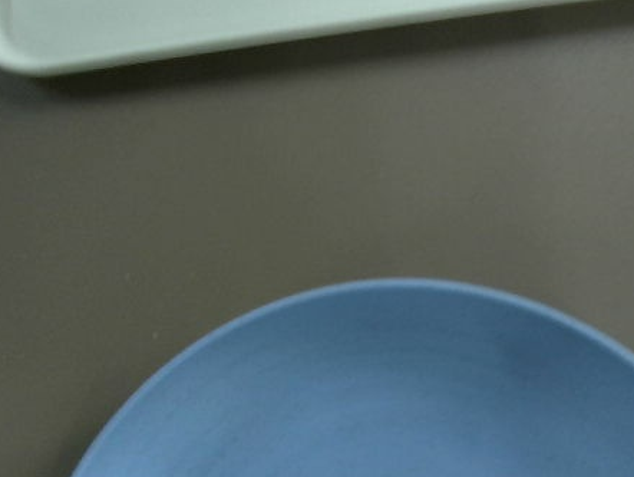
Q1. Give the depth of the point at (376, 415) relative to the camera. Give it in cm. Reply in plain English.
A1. Estimated at 21.3 centimeters.

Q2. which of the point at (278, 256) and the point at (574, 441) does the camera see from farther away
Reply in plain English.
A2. My answer is the point at (278, 256).

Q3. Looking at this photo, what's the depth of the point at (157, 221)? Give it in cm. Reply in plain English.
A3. It's about 24.2 centimeters away.

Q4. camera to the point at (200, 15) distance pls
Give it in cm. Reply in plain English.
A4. About 24.8 centimeters.

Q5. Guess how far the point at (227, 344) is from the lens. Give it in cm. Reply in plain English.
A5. I'd say 20.2 centimeters.

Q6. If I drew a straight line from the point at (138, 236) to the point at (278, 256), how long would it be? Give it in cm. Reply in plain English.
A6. Looks like 5.2 centimeters.

